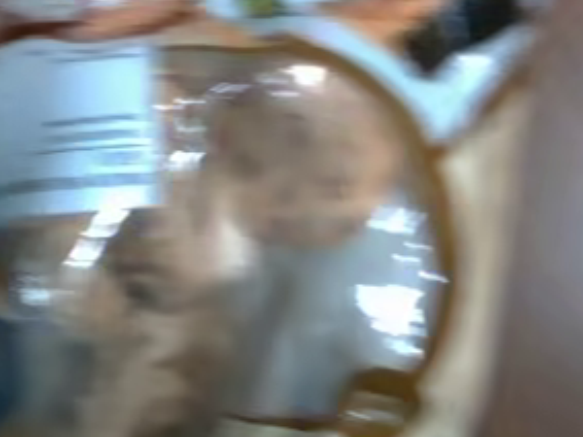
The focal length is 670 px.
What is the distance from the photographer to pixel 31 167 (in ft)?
0.398

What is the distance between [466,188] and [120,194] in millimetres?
78

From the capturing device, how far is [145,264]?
0.421 feet

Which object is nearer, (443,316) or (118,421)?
(118,421)

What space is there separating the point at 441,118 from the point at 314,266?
0.043m

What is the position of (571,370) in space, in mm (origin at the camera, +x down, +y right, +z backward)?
(37, 68, -164)

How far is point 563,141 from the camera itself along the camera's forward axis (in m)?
0.161

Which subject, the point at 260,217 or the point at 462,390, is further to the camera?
the point at 462,390

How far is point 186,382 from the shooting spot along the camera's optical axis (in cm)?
14.4

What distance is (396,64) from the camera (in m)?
0.141

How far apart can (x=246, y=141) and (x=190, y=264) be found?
0.027 m

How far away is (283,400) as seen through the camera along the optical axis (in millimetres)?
160

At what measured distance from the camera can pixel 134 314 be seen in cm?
13.1

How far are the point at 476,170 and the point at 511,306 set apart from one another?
0.036 meters

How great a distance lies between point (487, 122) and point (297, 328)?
0.209 ft

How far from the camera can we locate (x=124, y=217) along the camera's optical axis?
0.124 meters

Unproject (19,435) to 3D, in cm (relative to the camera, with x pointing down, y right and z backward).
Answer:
(5.0, -6.3, -15.0)

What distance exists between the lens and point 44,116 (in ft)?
0.401

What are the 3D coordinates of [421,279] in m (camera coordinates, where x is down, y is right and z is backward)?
(0.014, 0.030, -0.157)

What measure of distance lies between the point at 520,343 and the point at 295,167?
7.4 cm
